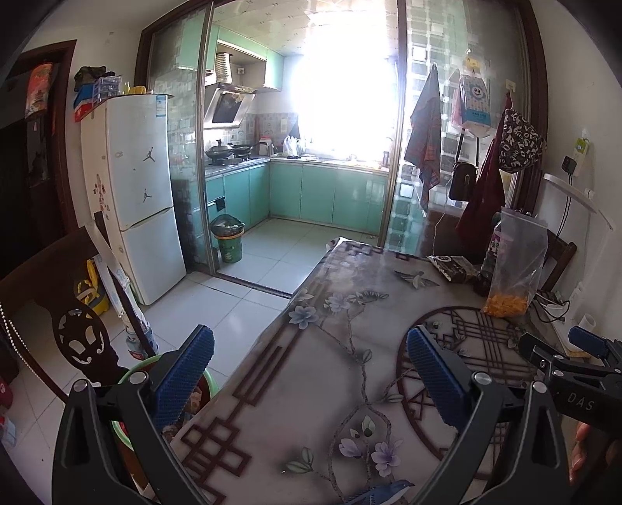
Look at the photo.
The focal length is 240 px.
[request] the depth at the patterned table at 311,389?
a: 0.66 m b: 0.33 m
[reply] b
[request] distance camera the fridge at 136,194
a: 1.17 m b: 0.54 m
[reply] a
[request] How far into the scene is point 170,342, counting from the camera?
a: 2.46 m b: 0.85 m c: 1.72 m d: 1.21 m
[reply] d
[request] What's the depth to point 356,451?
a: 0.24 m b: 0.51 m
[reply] a
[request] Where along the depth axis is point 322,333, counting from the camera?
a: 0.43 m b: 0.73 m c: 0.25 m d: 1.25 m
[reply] a
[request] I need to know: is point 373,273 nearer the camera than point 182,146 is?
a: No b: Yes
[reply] b
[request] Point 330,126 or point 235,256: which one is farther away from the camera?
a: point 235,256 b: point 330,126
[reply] b
